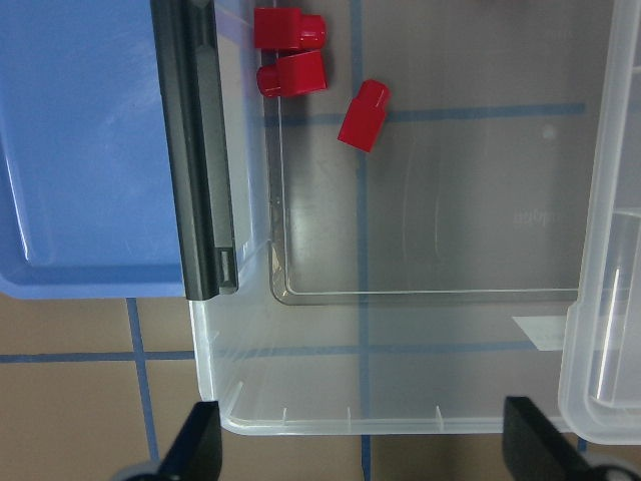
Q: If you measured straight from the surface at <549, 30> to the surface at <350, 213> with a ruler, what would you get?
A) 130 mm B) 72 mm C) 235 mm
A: C
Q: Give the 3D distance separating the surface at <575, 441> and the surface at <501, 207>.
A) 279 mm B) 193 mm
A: A
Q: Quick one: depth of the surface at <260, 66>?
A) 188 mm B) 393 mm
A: B
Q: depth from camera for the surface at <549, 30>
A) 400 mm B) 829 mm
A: A
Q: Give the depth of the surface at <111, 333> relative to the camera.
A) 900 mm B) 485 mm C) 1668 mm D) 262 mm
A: B
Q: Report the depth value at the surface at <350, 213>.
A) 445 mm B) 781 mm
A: A
